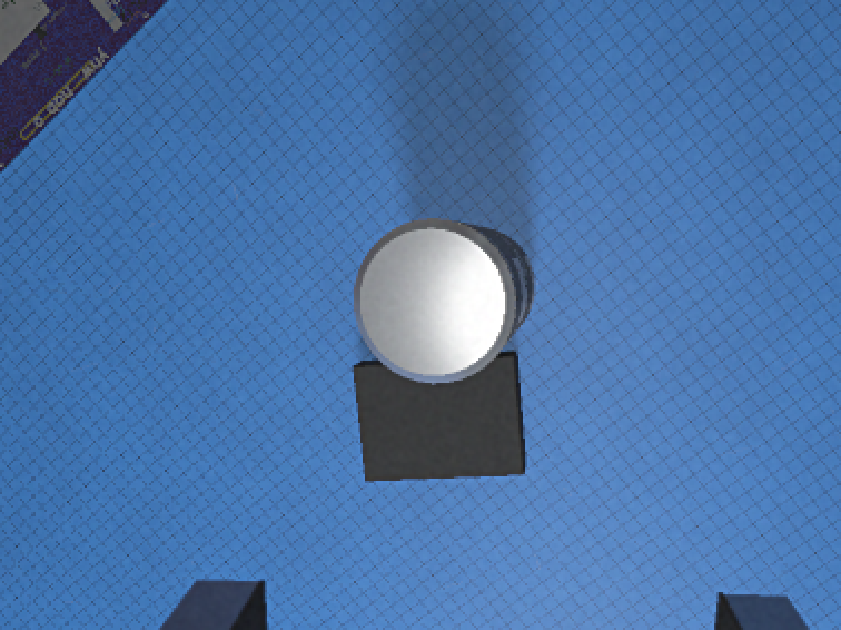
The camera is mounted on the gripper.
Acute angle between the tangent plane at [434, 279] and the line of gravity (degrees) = 90
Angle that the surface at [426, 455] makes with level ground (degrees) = 0
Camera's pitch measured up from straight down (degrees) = 14
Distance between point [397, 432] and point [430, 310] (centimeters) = 13.4
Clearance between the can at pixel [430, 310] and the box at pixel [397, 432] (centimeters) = 0.5
